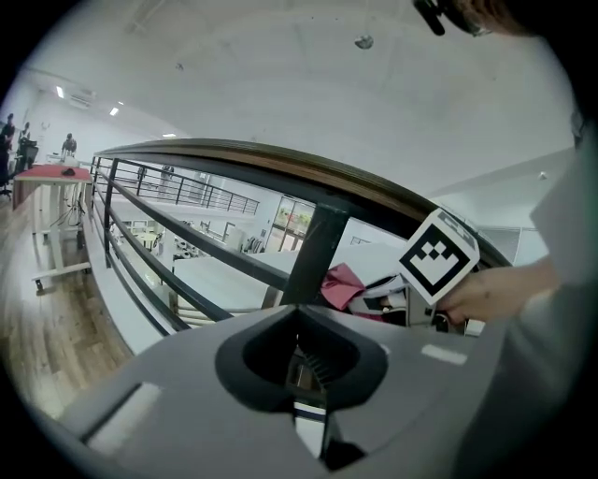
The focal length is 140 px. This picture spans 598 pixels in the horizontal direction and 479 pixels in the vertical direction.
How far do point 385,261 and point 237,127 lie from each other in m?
5.34

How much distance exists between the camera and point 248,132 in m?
3.92

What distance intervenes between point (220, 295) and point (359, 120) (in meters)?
4.35

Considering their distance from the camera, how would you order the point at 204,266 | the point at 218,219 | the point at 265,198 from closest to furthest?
the point at 204,266, the point at 218,219, the point at 265,198

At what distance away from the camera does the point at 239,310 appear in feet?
6.25

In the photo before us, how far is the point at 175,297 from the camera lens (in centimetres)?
225.5

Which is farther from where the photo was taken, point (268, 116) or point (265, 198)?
point (265, 198)

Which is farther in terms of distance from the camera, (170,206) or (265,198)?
(265,198)

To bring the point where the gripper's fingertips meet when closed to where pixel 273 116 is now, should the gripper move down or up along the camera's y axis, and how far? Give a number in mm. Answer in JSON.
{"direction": "up", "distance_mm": 3334}

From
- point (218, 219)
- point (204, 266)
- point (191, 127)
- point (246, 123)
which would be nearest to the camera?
point (204, 266)

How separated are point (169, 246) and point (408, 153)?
693.2 centimetres

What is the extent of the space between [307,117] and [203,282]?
13.784 ft

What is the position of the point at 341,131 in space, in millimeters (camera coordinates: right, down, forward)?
(1110, -2707, 2947)

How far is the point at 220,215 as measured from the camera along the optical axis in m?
5.11

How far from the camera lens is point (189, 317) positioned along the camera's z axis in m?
2.17

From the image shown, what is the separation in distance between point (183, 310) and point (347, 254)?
10.404ft

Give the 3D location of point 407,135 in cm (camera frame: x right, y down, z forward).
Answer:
(237.2, -223.8, 214.7)

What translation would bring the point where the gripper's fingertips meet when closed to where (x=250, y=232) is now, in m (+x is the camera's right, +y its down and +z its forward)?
(-2.616, -0.444, 7.619)

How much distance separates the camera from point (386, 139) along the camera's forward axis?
2.59 metres

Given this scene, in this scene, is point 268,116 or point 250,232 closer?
point 268,116

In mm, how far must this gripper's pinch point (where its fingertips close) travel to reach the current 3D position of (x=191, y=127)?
4721

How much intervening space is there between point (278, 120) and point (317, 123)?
1.07m

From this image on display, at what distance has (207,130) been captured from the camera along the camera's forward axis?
2.98 m

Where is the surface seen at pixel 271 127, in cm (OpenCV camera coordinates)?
(-76.5, -333.1, 353.1)

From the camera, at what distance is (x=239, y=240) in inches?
286.43

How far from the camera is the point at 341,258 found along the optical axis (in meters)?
1.59
